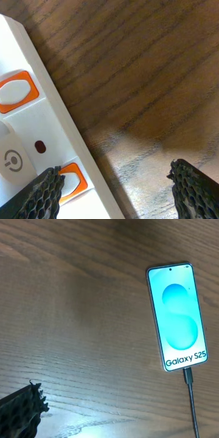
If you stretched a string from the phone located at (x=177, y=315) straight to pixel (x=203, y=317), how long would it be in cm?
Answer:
4.8
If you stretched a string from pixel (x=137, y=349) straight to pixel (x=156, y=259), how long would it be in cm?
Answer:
12.8
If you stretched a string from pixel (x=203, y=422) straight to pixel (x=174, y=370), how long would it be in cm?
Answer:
10.0
